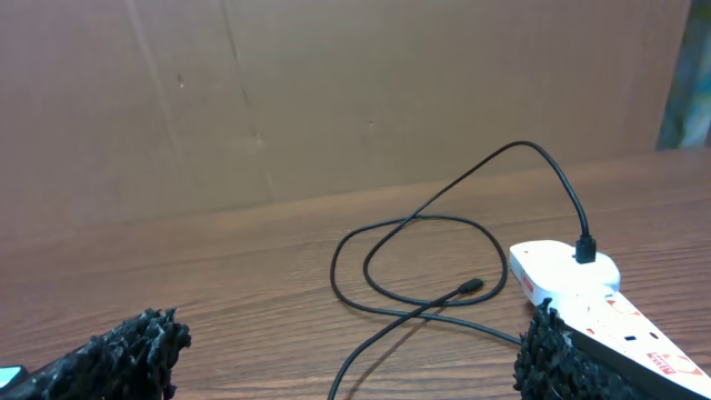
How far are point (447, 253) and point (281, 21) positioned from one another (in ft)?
1.327

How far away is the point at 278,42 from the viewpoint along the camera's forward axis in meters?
0.540

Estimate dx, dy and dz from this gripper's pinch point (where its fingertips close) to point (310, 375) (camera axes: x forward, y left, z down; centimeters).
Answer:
(21.2, 3.6, 11.6)

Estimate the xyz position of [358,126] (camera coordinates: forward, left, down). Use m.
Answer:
(0.592, -0.010, -0.119)

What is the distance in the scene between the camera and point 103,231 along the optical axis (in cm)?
64.2

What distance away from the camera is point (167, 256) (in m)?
0.531

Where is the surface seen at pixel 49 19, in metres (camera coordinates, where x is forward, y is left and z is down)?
(0.531, 0.450, -0.266)

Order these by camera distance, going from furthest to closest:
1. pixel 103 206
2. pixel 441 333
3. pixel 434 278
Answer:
pixel 103 206 > pixel 434 278 > pixel 441 333

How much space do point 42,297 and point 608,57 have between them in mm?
879

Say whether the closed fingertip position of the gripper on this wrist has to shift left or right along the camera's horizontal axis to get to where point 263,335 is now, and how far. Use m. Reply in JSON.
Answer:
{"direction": "left", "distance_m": 0.088}

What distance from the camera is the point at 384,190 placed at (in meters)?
0.623

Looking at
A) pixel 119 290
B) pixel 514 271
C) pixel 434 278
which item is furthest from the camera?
pixel 119 290

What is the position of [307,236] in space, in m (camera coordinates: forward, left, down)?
(0.519, 0.065, 0.054)

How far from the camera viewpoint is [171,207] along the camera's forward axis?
656mm

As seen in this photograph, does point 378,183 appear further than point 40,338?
Yes

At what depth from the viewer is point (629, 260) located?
37.4 centimetres

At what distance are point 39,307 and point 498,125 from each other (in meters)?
0.704

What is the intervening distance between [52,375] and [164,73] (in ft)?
1.972

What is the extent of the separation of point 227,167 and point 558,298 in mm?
527

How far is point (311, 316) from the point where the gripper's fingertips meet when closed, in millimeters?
292

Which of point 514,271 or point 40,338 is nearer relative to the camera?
point 514,271

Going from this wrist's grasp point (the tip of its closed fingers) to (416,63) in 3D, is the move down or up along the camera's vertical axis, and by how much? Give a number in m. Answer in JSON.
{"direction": "up", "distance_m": 0.240}

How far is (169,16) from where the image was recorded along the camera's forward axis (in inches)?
20.77

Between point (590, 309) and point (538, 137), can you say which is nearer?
point (590, 309)

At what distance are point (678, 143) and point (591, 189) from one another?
0.225m

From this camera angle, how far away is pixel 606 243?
0.405m

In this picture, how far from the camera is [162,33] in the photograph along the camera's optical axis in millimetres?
538
